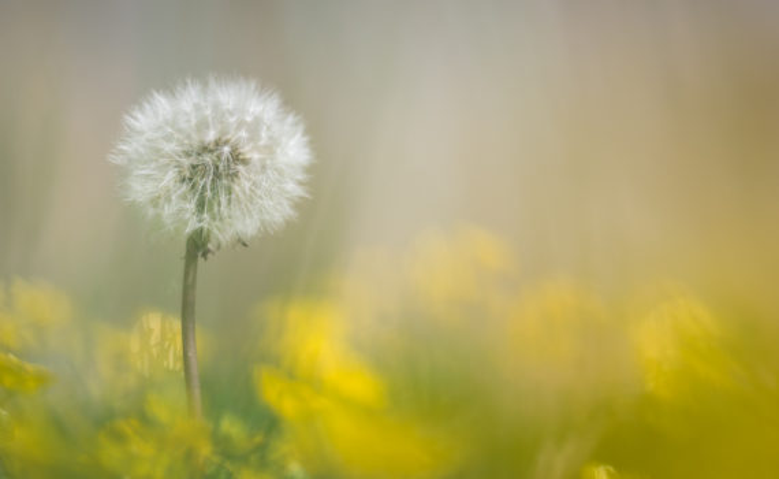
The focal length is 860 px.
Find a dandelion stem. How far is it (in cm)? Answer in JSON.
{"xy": [190, 325], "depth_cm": 19.3}
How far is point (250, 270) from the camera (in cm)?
24.2
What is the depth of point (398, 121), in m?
0.27
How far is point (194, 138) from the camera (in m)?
0.20
